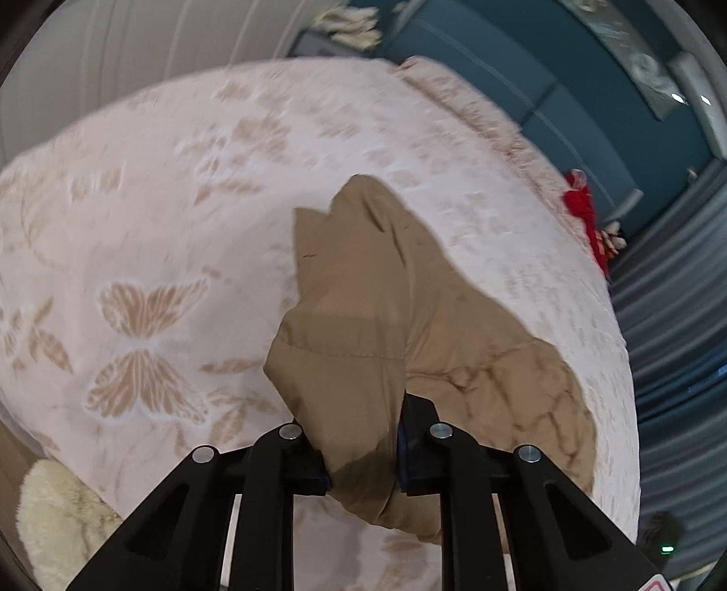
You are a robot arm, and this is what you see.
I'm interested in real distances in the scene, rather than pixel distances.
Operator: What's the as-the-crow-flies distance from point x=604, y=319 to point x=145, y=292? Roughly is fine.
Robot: Roughly 52 inches.
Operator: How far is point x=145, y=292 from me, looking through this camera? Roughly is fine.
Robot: Somewhere near 7 inches.
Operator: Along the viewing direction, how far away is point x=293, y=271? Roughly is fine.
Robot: Its depth is about 10 inches.
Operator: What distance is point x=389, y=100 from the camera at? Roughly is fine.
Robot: 29 inches from the camera.
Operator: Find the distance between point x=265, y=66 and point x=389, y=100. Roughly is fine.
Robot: About 16 inches.
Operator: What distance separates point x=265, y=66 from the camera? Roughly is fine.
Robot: Around 19 inches.
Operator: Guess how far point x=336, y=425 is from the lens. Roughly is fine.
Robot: It's roughly 3 inches from the lens.
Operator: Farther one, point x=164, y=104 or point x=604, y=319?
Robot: Point x=604, y=319 is the farther one.
